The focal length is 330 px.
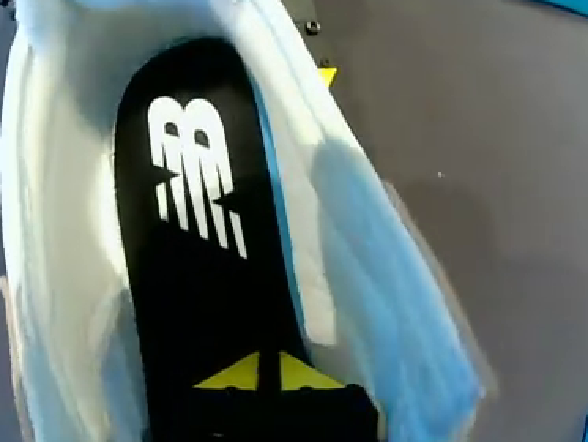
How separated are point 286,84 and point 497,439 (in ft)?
0.822

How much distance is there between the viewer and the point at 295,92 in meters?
0.076

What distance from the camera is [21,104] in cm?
5.6

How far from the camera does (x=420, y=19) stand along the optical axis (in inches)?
6.86

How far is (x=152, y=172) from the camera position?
4.12 inches

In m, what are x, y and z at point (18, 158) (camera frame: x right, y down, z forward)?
(-0.065, -0.016, 0.058)

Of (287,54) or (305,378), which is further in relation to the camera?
(305,378)

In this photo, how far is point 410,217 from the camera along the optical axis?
0.524 feet

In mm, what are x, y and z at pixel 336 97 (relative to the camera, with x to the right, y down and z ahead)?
(22, -62, 158)

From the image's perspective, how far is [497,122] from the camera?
0.177m

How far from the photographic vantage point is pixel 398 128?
163 mm

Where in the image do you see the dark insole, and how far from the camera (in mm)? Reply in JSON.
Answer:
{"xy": [202, 239], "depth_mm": 107}

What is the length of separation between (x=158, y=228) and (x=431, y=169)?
13.6 centimetres

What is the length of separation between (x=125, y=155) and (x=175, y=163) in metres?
0.020

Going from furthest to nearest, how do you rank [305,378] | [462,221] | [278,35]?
[462,221] → [305,378] → [278,35]

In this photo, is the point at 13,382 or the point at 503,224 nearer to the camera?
the point at 13,382

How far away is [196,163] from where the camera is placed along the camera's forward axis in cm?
10.6

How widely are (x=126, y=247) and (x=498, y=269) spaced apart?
0.192 metres
